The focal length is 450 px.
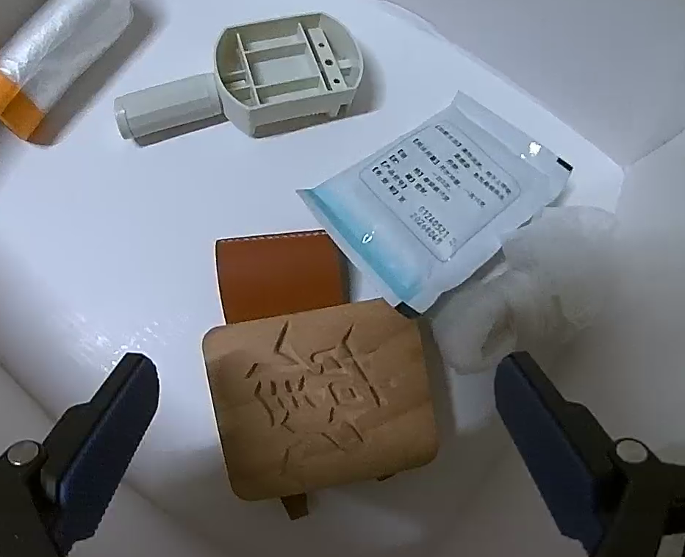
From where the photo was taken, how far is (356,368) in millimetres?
149

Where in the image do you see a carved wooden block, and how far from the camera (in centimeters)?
(321, 397), 14.7 centimeters

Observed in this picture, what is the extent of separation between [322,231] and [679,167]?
15.7cm

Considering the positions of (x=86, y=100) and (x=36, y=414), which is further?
(x=86, y=100)

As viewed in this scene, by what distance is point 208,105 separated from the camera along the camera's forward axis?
17.4 centimetres

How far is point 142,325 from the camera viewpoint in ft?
0.540

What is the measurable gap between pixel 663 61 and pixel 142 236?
228 mm

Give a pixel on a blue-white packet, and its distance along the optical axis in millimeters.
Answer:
[436, 195], 167 millimeters

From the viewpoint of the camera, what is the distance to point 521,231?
168mm

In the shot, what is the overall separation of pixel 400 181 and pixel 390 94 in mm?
52

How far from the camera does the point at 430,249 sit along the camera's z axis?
16.2 cm

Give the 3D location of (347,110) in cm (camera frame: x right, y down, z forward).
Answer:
(0.2, -7.3, 18.7)

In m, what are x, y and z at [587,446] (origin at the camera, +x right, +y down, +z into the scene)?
(0.046, 0.032, 0.072)

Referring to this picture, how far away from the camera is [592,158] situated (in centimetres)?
20.2

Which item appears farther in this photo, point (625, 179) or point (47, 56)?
point (625, 179)

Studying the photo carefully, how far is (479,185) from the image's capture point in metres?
0.169

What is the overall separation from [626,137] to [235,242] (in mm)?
189

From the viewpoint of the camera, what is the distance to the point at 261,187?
0.180m
